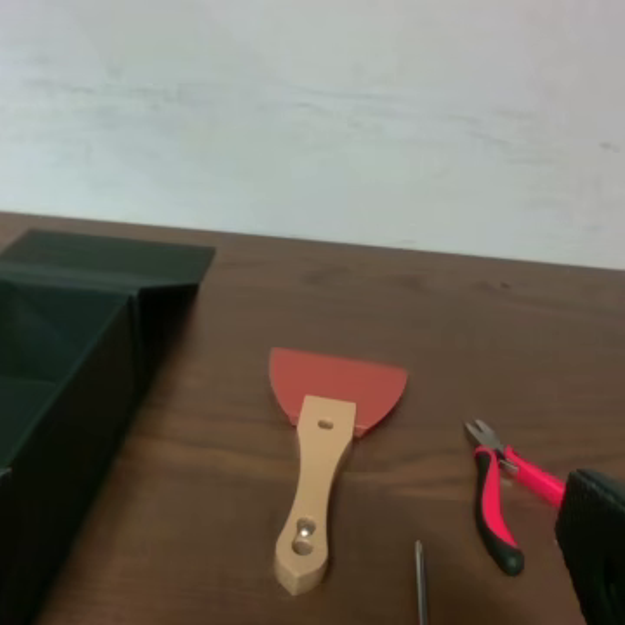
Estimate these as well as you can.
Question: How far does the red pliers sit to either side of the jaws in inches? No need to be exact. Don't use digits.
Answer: Right: five inches.

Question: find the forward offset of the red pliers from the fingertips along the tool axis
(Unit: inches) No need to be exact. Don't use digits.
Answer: Eight inches.

